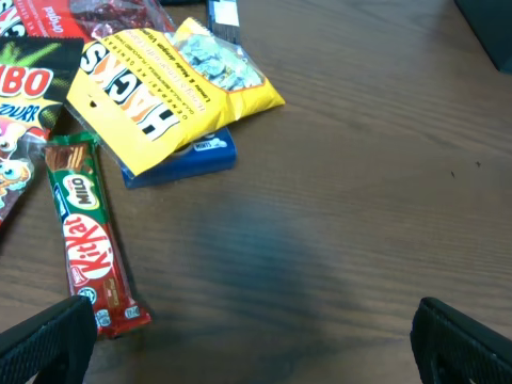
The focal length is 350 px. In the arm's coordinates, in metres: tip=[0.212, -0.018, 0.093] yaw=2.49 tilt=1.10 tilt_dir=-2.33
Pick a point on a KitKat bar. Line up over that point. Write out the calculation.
KitKat bar: pixel (97, 282)
Spot straight below the gripper: (206, 375)
Error right in the image ≈ -0.060 m
Error up in the image ≈ 0.037 m
Image right, in the arm's axes = (cos(yaw), sin(yaw)) = (cos(2.49), sin(2.49)) = (-0.795, 0.606)
Image up, in the arm's axes = (-sin(yaw), cos(yaw)) = (-0.606, -0.795)
Move = error right × image right + error up × image up = -0.060 × (-0.795, 0.606) + 0.037 × (-0.606, -0.795) = (0.025, -0.066) m
Goal = tip + move = (0.212, -0.018) + (0.025, -0.066) = (0.237, -0.084) m
Length of the move = √(0.025² + (-0.066)²) = 0.071 m
Lined up to begin with (within 0.02 m)? 0.071 ≥ 0.02, so no
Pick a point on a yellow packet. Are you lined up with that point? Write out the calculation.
Yellow packet: pixel (164, 86)
Spot straight below the gripper: (206, 375)
Error right in the image ≈ -0.044 m
Error up in the image ≈ 0.152 m
Image right, in the arm's axes = (cos(yaw), sin(yaw)) = (cos(2.49), sin(2.49)) = (-0.795, 0.606)
Image up, in the arm's axes = (-sin(yaw), cos(yaw)) = (-0.606, -0.795)
Move = error right × image right + error up × image up = -0.044 × (-0.795, 0.606) + 0.152 × (-0.606, -0.795) = (-0.057, -0.148) m
Goal = tip + move = (0.212, -0.018) + (-0.057, -0.148) = (0.155, -0.166) m
Length of the move = √((-0.057)² + (-0.148)²) = 0.159 m
Lined up (within 0.02 m)? 0.159 ≥ 0.02, so no
